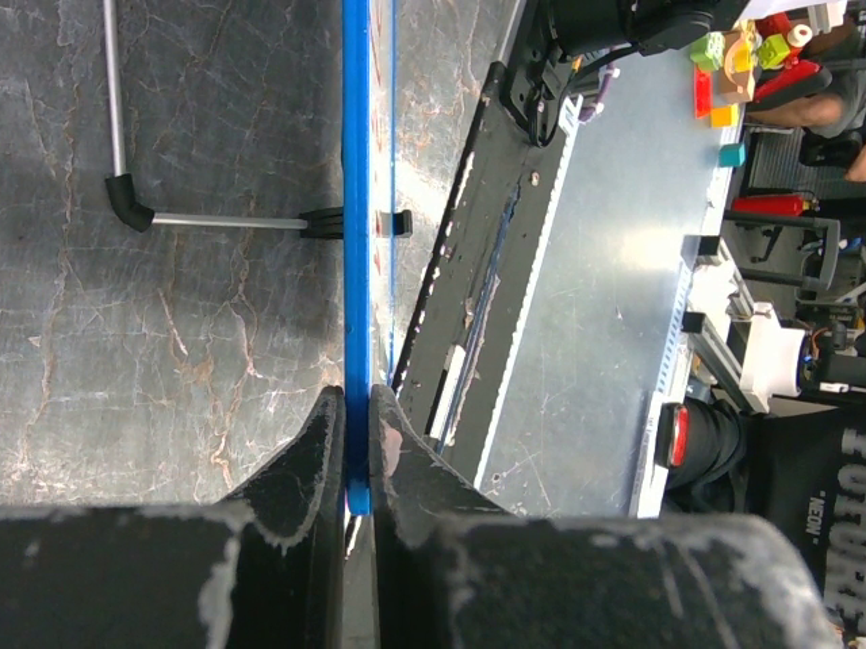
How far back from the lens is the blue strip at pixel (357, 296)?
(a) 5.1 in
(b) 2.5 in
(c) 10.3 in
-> (a) 5.1 in
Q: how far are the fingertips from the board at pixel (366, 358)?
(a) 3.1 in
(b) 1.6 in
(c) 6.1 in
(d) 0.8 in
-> (d) 0.8 in
